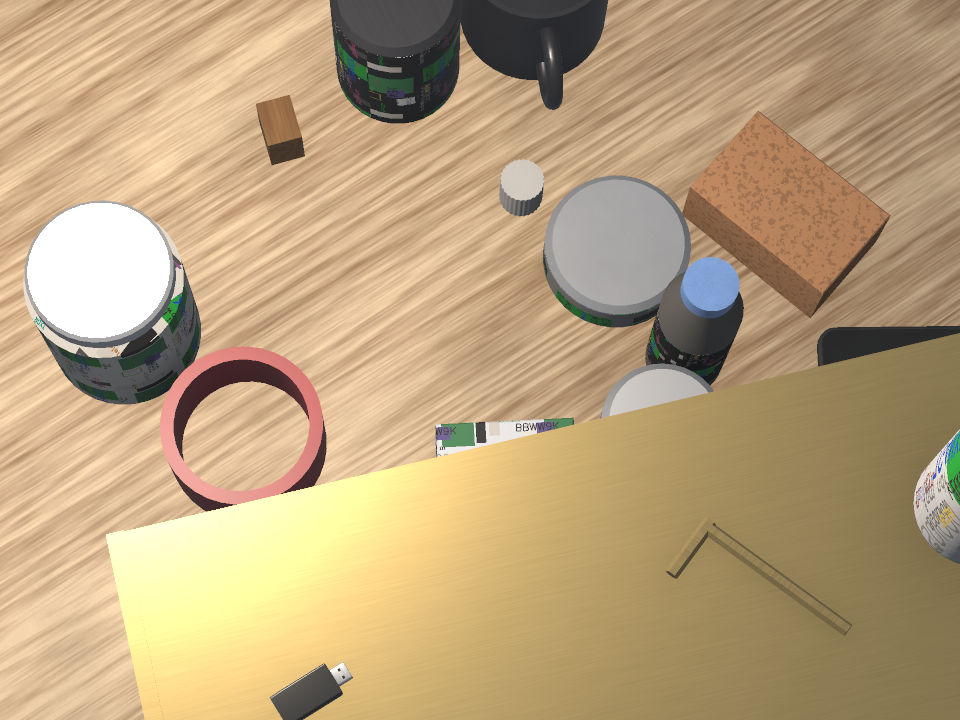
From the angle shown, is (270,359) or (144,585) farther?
(270,359)

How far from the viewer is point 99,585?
1.350 meters

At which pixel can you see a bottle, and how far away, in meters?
(697, 319), 1.270 meters

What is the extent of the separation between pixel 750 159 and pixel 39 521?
1.507 ft

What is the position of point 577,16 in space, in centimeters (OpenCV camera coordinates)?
(5.6, -19.7, 136.2)

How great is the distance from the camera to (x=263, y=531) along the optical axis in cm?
102.8

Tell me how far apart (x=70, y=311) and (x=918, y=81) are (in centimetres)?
53.6

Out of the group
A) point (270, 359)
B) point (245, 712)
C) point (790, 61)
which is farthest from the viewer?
point (790, 61)

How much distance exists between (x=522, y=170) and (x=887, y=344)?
0.237m

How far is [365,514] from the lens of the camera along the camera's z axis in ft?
3.381

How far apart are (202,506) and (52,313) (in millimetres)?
158

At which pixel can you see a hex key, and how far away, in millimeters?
(757, 566), 1022 millimeters

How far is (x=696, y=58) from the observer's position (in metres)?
1.444

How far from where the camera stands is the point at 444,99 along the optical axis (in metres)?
1.422

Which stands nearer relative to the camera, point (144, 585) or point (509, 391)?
point (144, 585)

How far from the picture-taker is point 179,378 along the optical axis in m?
1.334

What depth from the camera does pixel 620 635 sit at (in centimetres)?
101.8

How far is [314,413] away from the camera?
52.36 inches

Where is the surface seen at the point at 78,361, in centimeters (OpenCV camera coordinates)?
(-21.9, 0.1, 129.2)
